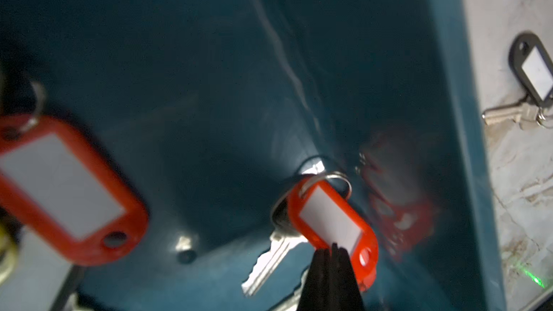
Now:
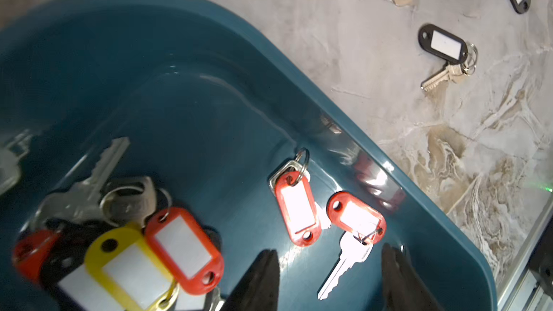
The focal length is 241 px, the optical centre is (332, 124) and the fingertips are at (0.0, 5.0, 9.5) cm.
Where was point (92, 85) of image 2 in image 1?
out of view
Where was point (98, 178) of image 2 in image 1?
out of view
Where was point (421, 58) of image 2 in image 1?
[501, 76]
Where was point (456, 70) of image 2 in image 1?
[531, 113]
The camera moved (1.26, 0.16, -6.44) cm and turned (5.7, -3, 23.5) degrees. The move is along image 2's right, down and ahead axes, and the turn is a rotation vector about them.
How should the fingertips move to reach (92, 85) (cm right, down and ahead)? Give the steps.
Same point in image 1: out of view, so can't triangulate
Depth by eye ≈ 9.7 cm
Right of the camera = (x - centre x) * depth / focal length = (92 - 332) * 9.7 / 241 = -9.7 cm
Down from the camera = (y - centre y) * depth / focal length = (85 - 124) * 9.7 / 241 = -1.6 cm
Offset = (right, down, depth) - fingertips = (-9.7, -1.6, 9.7) - (0.0, 5.0, 9.5) = (-9.7, -6.6, 0.2) cm
Between the fingers? no
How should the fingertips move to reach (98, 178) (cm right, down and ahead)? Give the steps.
Same point in image 1: out of view, so can't triangulate
Depth by eye ≈ 11.8 cm
Right of the camera ≈ -11.4 cm
Down from the camera ≈ 2.5 cm
Offset = (right, down, depth) - fingertips = (-11.4, 2.5, 11.8) - (0.0, 5.0, 9.5) = (-11.4, -2.5, 2.3) cm
Between the fingers? no
